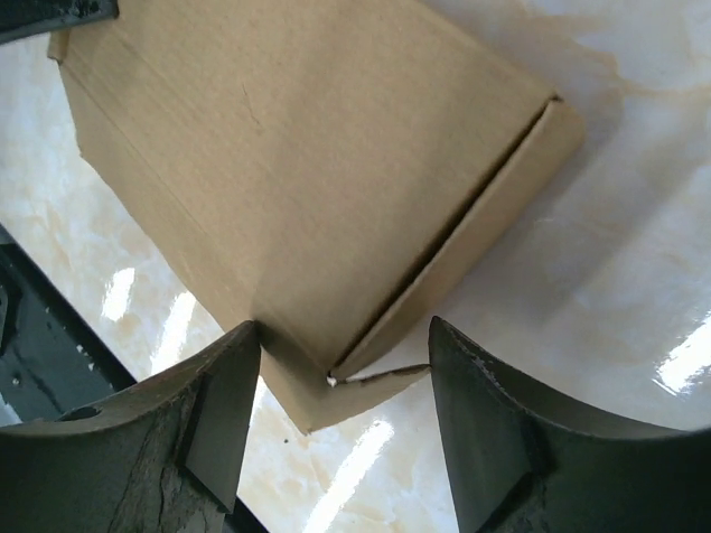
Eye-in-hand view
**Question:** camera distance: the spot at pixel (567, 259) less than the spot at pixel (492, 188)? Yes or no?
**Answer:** No.

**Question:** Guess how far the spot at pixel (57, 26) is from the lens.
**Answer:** About 15.3 centimetres.

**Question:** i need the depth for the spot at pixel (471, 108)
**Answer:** About 9.9 centimetres.

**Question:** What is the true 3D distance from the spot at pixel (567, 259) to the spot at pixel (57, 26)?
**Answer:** About 19.1 centimetres.

